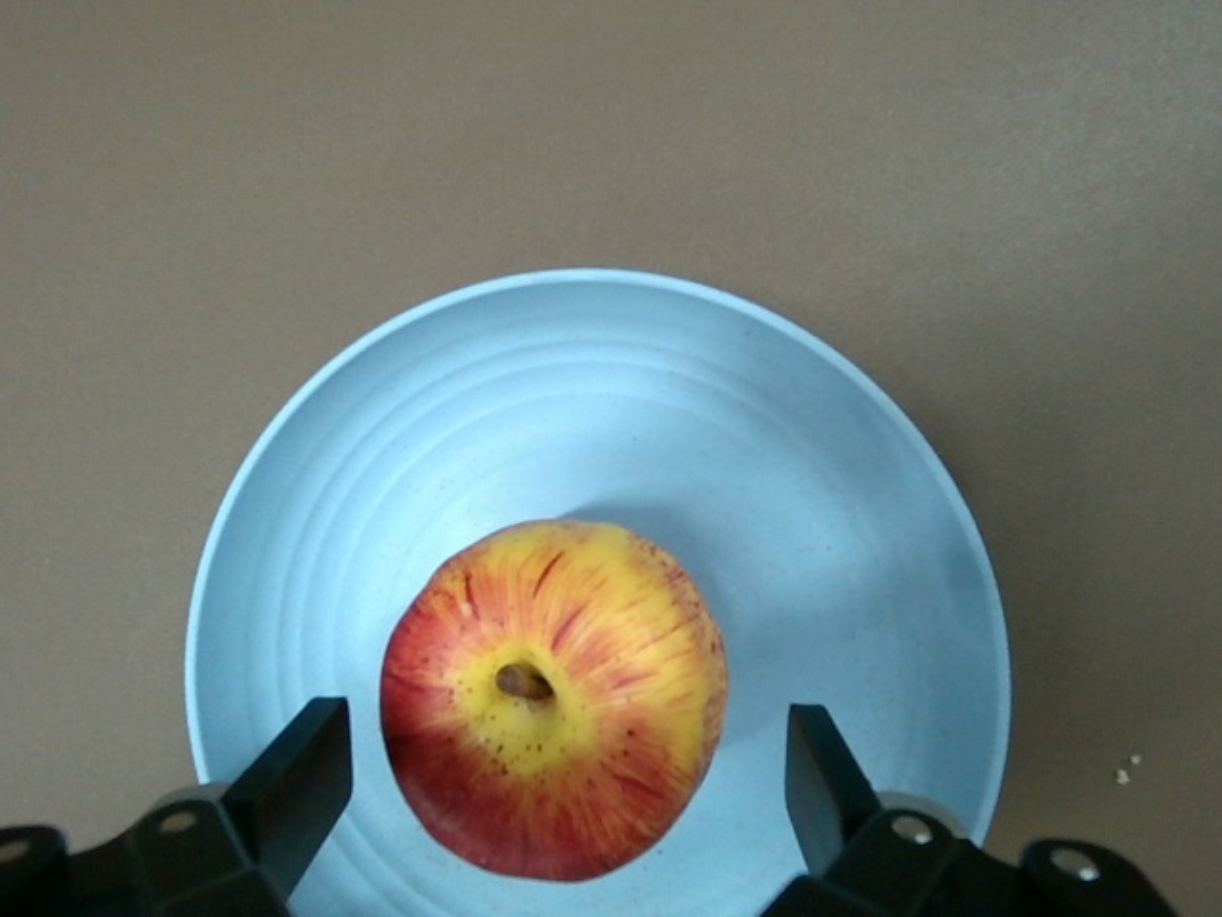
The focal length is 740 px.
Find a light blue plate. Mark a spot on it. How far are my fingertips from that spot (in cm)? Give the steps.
Where the fingertips would meet: at (570, 746), depth ≈ 16.4 cm
Light blue plate: at (659, 405), depth ≈ 19.2 cm
Forward = object depth - fingertip depth = 19.2 - 16.4 = 2.8 cm
Right of the fingertips ≈ 2.1 cm
Down from the fingertips ≈ -7.8 cm
Total distance = √(forward² + right² + down²) = √(2.8² + 2.1² + (-7.8)²) = 8.5 cm
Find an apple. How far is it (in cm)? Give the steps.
Position in the image: (554, 669)
Edges: (553, 520), (553, 879)
Apparent size = 879 - 520 = 359 px
Real size ≈ 6.8 cm
Depth = focal length · real size / apparent size = 740 · 6.8 / 359 = 14.0 cm
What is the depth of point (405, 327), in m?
0.180
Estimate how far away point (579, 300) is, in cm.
18.2
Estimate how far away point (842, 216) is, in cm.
19.8
